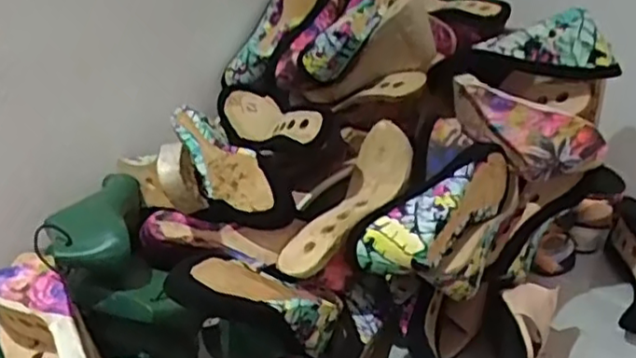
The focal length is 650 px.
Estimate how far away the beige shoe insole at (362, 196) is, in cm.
74.8
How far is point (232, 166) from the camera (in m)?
0.741
